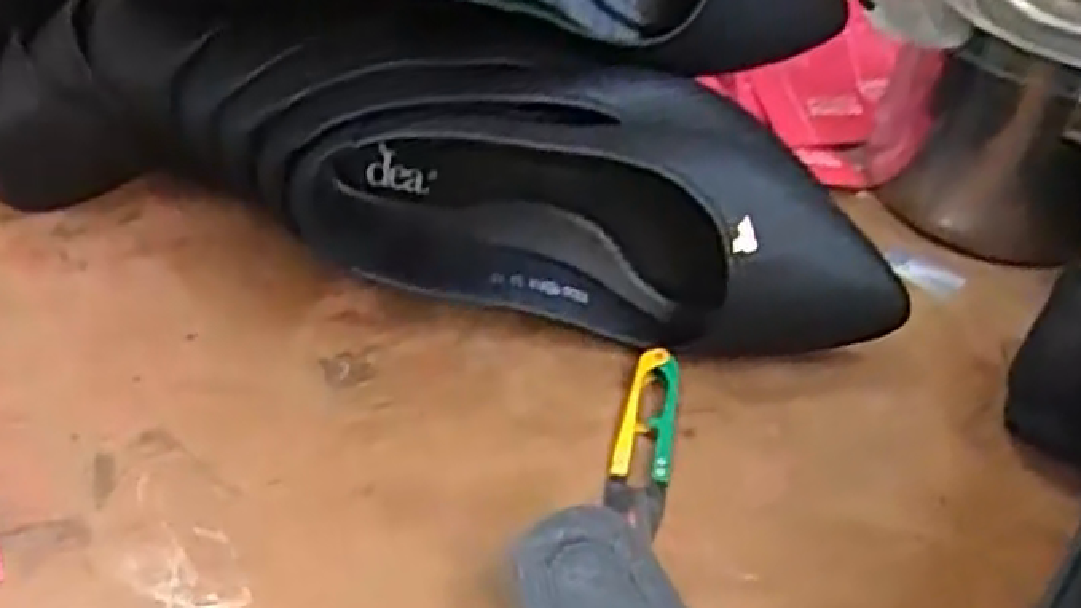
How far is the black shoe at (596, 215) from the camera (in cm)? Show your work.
Edge pixels: (296, 159), (908, 313)
True size across the view ≈ 27.4 cm
Size in the image = √((908 - 296)² + (313 - 159)²) = 631 px
Focal length ≈ 1130 px
Distance = focal length · true size / size in the image = 1130 · 27.4 / 631 = 49.1 cm
